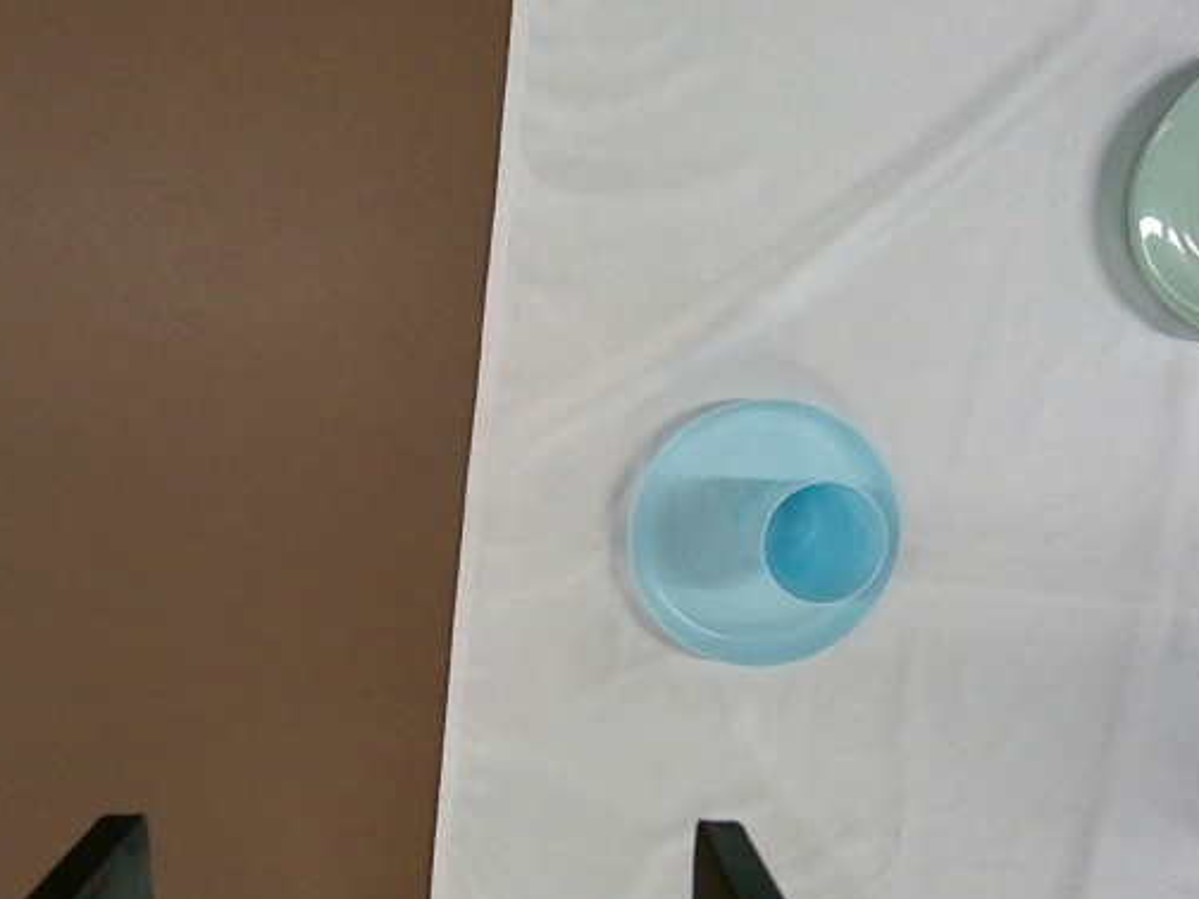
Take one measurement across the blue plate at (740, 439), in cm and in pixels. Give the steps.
True size ≈ 18.3 cm
Edges: (762, 401), (762, 664)
Apparent size = 664 - 401 = 263 px
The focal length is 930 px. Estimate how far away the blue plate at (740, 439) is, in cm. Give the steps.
Distance from the camera = focal length · true size / apparent size = 930 · 18.3 / 263 = 64.7 cm
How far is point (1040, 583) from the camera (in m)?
0.648
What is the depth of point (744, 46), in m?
0.590
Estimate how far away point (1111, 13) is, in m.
0.586
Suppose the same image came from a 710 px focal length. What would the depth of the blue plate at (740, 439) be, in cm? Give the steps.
Distance from the camera = focal length · true size / apparent size = 710 · 18.3 / 263 = 49.4 cm
